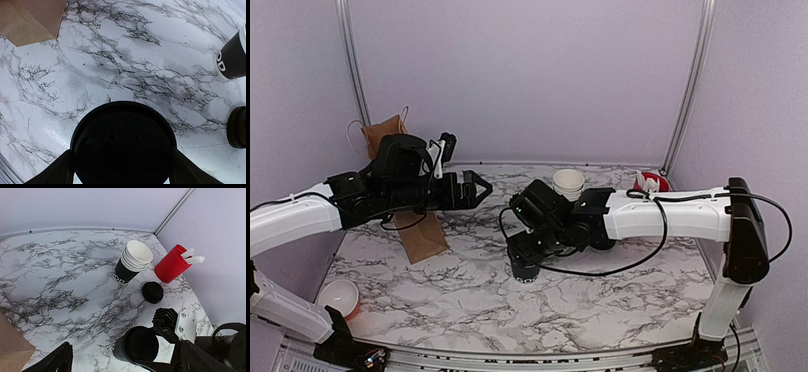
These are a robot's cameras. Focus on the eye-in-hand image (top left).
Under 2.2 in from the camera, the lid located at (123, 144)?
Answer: no
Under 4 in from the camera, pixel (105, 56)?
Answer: no
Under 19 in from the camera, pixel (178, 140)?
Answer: yes
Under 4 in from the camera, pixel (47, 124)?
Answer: no
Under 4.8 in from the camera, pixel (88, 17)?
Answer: no
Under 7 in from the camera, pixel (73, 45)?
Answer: no
